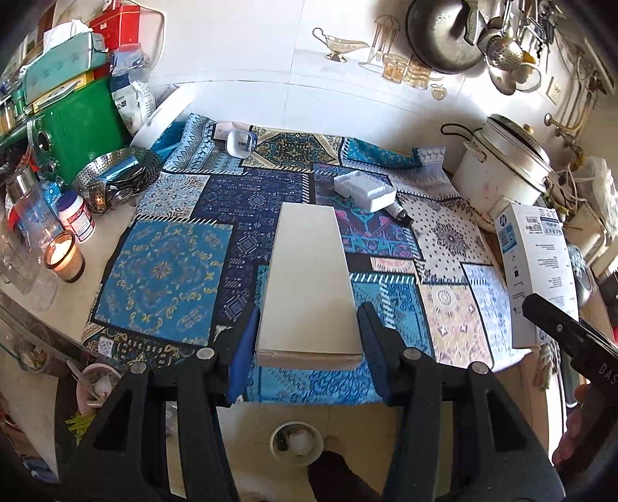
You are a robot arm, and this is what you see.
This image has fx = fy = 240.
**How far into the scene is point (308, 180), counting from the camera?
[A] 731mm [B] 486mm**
[B]

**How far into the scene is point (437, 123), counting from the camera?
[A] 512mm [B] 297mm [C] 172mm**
[A]

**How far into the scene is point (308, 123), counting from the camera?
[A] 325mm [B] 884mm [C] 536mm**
[C]

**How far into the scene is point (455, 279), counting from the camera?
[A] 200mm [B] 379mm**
[B]

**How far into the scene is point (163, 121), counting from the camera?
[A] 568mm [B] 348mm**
[B]

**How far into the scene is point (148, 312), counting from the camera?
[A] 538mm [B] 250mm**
[B]

